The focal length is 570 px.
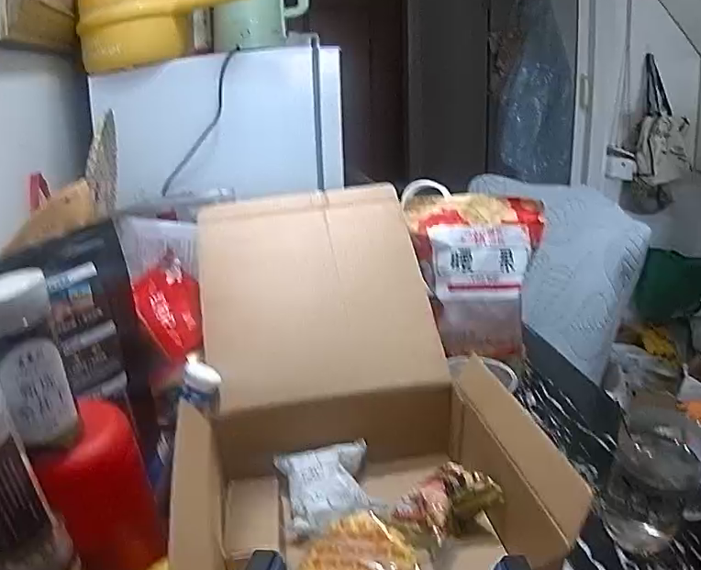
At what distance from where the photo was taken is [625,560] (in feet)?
1.31

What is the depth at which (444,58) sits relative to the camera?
345.1cm

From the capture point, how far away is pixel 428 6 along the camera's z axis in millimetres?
3517

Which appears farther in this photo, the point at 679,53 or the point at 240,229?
the point at 679,53

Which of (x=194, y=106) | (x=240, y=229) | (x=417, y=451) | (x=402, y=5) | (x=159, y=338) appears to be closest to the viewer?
(x=159, y=338)

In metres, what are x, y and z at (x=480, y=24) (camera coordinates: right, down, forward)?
(0.721, -1.586, 3.047)

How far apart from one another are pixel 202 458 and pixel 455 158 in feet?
11.09

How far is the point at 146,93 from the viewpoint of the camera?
1032 millimetres

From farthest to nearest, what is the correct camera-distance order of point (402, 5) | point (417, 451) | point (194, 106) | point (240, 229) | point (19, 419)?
1. point (402, 5)
2. point (194, 106)
3. point (240, 229)
4. point (417, 451)
5. point (19, 419)

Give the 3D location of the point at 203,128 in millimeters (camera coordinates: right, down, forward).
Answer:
(-291, -324, 1080)

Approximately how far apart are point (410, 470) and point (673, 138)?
2.11 metres

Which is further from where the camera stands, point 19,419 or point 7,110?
point 7,110

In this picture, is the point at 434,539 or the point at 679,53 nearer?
the point at 434,539

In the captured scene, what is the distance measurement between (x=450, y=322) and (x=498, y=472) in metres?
0.24

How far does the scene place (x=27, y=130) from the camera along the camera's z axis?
847 millimetres

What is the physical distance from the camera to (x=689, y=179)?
2.13 m

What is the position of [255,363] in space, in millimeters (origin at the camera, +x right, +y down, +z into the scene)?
(-89, 71, 520)

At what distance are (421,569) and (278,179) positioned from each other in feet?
2.95

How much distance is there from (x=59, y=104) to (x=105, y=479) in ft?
3.17

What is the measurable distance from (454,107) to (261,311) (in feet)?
10.56

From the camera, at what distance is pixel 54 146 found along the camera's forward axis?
1.00 meters

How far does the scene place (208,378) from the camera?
485 millimetres

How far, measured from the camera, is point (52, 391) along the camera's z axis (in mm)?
322
